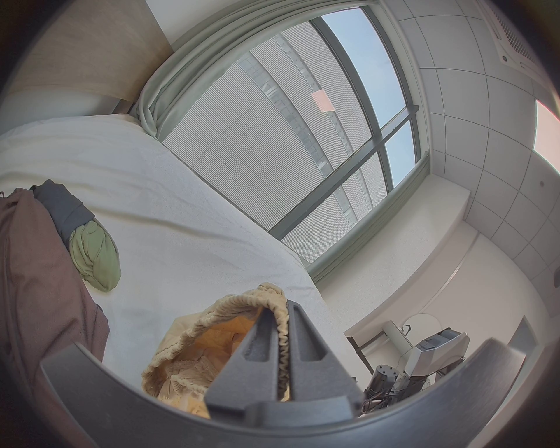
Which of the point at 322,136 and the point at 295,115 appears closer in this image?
the point at 295,115

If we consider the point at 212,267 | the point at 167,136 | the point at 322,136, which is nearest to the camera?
the point at 212,267

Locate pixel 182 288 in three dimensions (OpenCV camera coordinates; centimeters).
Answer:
(-24.0, 15.9, 31.6)

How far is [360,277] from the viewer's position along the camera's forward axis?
184.0 centimetres

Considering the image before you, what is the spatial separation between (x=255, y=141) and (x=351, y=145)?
40.62 inches

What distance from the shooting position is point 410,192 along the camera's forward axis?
1.869m

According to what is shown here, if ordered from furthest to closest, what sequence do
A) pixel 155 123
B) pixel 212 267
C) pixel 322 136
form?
1. pixel 322 136
2. pixel 155 123
3. pixel 212 267

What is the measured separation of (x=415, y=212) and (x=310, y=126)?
1.982 m

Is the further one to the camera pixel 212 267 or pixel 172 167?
pixel 172 167

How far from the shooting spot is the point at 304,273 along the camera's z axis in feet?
4.581

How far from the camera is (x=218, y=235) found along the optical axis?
64.9 centimetres

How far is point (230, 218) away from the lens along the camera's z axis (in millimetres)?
921

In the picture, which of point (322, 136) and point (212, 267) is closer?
point (212, 267)

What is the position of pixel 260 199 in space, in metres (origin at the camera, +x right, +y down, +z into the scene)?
(-0.180, -0.225, 1.394)

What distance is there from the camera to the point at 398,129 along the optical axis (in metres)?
1.345

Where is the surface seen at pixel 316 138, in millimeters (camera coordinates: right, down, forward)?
(339, -784, 1256)

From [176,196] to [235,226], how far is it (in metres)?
0.399

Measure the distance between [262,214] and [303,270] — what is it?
699 millimetres

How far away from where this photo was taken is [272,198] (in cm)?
143.5

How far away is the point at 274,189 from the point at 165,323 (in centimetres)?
129.5

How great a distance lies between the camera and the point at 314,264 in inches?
73.96

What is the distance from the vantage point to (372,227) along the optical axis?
1.879m

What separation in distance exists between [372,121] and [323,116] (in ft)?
2.139
